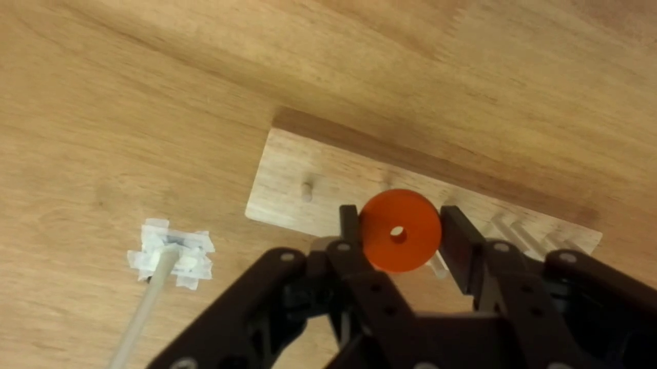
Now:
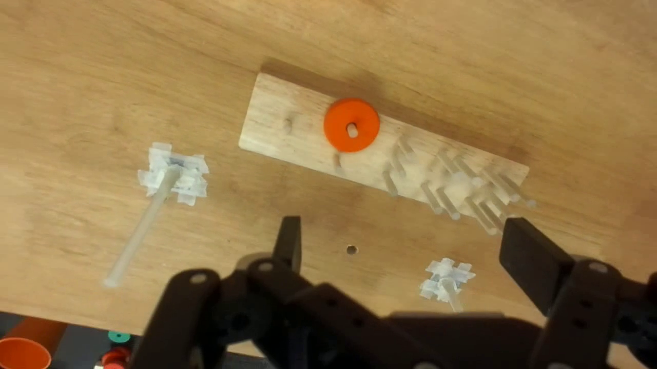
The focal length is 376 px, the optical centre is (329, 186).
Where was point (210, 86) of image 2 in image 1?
[217, 151]
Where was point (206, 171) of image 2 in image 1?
[211, 249]
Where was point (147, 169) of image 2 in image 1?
[138, 249]
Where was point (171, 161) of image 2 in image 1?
[169, 239]
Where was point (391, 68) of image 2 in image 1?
[440, 124]
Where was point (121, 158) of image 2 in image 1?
[107, 237]
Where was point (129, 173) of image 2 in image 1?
[116, 255]
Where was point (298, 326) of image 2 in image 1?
on the gripper
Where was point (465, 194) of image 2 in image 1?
hidden
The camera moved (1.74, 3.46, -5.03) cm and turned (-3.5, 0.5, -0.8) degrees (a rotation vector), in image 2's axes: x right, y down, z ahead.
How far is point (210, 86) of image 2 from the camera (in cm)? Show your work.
Same point in image 1: (217, 151)
Lens distortion: small
Corrected for the turn = (217, 151) rotated by (3.5, -0.5, 0.8) degrees = (213, 126)
Parallax in y = 126 - 86 = 40 px
Pixels from centre = 126 - 186 = -60 px
Depth = (focal length × move down - pixels from centre × move ahead) / parallax = (376 × 3.46 - (-60) × (-5.03)) / 40 = (1300.96 - 301.8) / 40 = 999.16 / 40 = 25.0 cm
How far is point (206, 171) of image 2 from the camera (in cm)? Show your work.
Same point in image 1: (211, 249)
Lens distortion: small
Corrected for the turn = (211, 249) rotated by (3.5, -0.5, 0.8) degrees = (208, 224)
Parallax in y = 224 - 171 = 53 px
Pixels from centre = 224 - 186 = 38 px
Depth = (focal length × move down - pixels from centre × move ahead) / parallax = (376 × 3.46 - 38 × (-5.03)) / 53 = (1300.96 - (-191.14)) / 53 = 1492.1 / 53 = 28.2 cm
